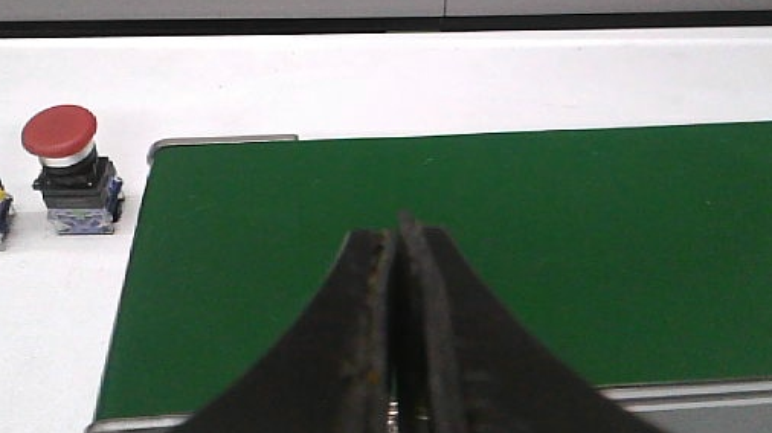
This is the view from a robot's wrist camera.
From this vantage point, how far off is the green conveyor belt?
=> 35.7 centimeters
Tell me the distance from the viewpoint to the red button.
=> 40.5 centimeters
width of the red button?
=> 3.7 centimeters
